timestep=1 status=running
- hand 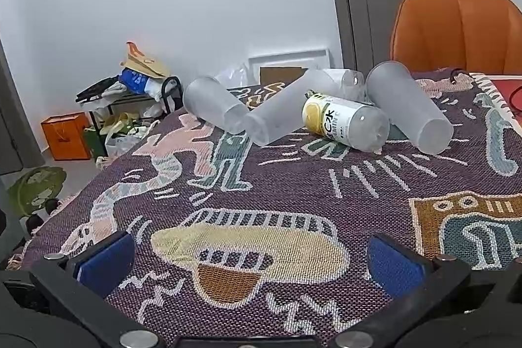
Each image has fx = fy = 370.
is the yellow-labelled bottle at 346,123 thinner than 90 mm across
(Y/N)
Y
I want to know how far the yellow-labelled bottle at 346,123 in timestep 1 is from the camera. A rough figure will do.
From the lens, the yellow-labelled bottle at 346,123 in timestep 1 is about 479 mm away.
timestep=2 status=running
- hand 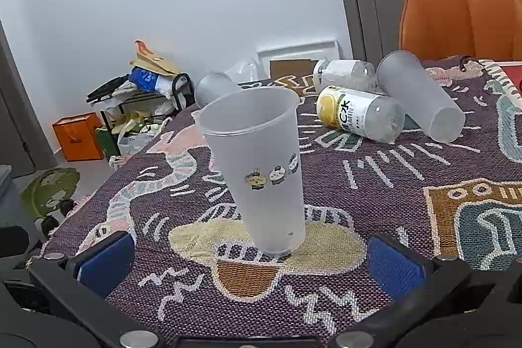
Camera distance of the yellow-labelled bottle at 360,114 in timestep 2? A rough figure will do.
From where the picture was taken, the yellow-labelled bottle at 360,114 in timestep 2 is about 472 mm away.
